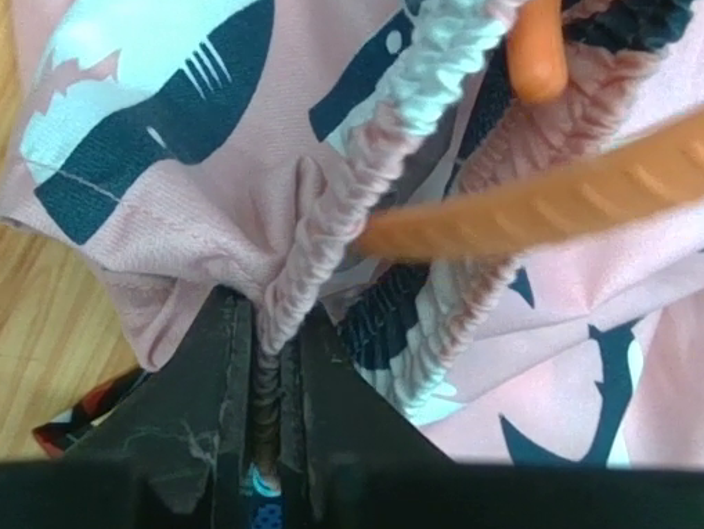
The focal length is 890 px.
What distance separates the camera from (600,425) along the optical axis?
29.5cm

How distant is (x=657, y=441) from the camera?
0.305m

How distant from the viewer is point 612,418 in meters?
0.297

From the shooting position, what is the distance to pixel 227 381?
104 millimetres

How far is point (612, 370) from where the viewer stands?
295 mm

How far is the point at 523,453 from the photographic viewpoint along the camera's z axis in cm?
28.7

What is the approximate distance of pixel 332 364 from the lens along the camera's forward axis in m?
0.112

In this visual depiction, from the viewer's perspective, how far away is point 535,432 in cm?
28.7

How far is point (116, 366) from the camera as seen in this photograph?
25.4 cm
